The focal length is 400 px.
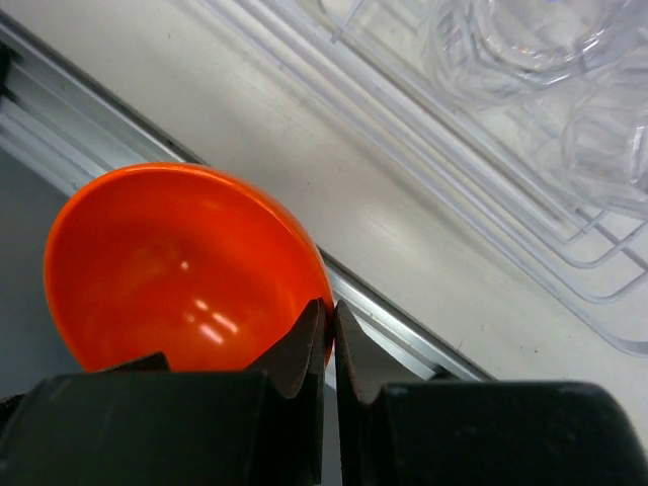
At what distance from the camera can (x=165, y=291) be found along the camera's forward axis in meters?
0.184

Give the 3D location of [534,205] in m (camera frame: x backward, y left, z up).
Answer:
(-0.262, -0.133, 0.029)

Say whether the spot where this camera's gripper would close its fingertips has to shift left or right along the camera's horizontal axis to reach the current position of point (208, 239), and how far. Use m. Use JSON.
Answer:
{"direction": "left", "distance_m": 0.055}

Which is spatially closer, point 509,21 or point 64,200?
point 509,21

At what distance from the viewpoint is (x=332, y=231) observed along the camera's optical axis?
0.295 m

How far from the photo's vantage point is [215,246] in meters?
0.183

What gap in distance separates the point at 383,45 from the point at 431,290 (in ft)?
0.559

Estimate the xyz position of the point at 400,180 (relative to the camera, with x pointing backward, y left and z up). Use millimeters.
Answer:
(-273, -47, 47)

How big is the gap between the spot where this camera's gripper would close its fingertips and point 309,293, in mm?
22

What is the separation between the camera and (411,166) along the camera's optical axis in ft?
0.882

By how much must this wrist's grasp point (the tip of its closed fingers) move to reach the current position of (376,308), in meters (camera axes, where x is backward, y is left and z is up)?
(-0.159, -0.035, -0.027)

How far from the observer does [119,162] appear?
1.013ft

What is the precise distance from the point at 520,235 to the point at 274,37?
0.689 feet

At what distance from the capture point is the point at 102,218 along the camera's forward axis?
0.507 feet

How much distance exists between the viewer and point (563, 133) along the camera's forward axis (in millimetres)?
244

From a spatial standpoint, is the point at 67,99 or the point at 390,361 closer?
the point at 390,361

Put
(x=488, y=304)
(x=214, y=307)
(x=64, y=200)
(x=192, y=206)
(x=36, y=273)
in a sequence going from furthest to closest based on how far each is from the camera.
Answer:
(x=36, y=273), (x=64, y=200), (x=488, y=304), (x=214, y=307), (x=192, y=206)

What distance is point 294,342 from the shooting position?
102 mm

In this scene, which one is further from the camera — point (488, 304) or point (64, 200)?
point (64, 200)

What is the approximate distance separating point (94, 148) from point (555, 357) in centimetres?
38.8

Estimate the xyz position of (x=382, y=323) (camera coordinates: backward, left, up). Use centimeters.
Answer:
(-31.2, -3.9, -5.8)

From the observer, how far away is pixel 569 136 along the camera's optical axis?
0.244 m

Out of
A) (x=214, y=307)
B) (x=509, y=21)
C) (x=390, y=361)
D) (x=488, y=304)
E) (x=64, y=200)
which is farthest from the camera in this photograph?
(x=64, y=200)

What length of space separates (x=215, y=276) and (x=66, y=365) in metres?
0.312

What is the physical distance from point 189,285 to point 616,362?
30.1 centimetres

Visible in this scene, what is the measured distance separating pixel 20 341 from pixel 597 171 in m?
0.522

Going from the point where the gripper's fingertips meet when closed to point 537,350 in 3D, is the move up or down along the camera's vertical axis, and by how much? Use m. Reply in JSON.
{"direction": "down", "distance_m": 0.058}
